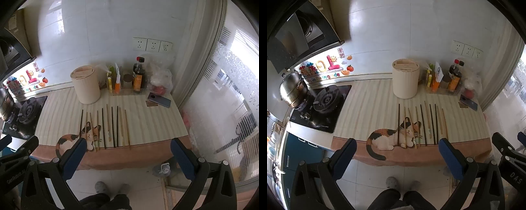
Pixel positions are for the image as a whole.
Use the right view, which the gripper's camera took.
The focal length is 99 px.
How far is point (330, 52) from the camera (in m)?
0.471
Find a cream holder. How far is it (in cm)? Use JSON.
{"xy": [405, 78], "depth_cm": 45.5}
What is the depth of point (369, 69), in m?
0.620
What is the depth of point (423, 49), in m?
0.487
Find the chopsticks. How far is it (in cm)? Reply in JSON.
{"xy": [422, 124], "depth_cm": 48.9}
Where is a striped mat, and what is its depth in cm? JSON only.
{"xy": [367, 110], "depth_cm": 53.9}
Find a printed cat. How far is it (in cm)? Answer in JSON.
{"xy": [391, 137], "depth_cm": 45.7}
